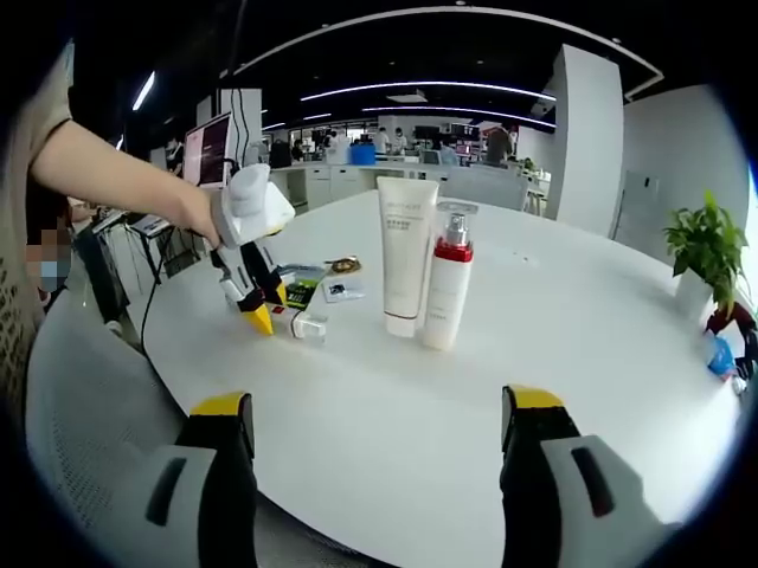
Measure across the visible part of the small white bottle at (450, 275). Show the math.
True span ≈ 3.9 cm
Endpoints: (430, 273), (469, 278)
Apparent span = sqrt((469 - 430)^2 + (278 - 273)^2) = 39 px
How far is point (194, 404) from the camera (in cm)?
19.5
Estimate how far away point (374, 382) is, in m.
0.244
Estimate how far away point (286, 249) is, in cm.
54.8
